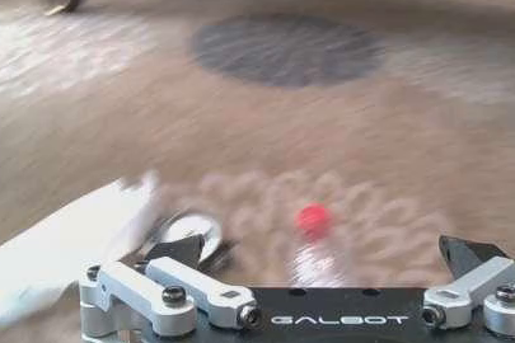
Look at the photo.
width across the red cap = 34 mm
depth at the white wrapper = 463 mm
the red cap to the white wrapper straight line = 246 mm
